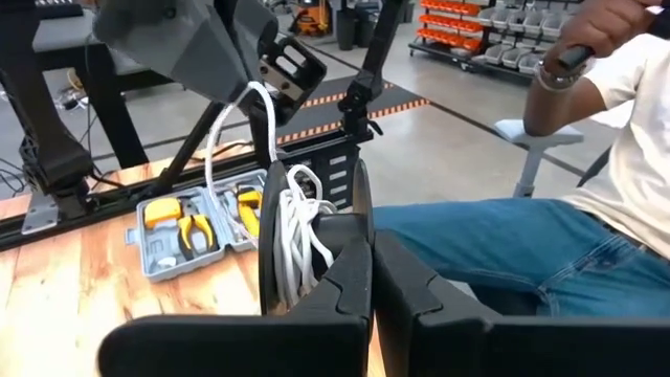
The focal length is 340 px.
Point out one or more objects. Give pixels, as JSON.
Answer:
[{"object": "black reel", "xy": [269, 241]}, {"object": "cord", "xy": [270, 117]}]

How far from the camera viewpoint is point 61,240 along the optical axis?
58.8 centimetres

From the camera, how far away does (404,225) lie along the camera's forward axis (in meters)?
0.702

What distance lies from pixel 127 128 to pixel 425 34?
140.85 inches

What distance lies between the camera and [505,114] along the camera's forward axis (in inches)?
105.28

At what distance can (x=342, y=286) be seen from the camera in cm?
6.9

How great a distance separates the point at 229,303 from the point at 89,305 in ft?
0.664

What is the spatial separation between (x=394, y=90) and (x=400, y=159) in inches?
48.89

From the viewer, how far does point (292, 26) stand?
4931mm

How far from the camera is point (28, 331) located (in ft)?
1.478

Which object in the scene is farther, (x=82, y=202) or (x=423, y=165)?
(x=423, y=165)

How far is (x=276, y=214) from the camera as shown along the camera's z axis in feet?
0.425

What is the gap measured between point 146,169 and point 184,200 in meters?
0.197

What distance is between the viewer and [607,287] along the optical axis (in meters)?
0.600

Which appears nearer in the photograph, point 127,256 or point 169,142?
point 127,256

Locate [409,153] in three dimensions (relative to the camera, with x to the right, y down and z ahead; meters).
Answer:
(0.478, -0.255, 2.252)

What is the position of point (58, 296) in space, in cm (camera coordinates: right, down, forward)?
(-41.2, 15.5, 49.3)

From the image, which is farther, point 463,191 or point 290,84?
point 463,191
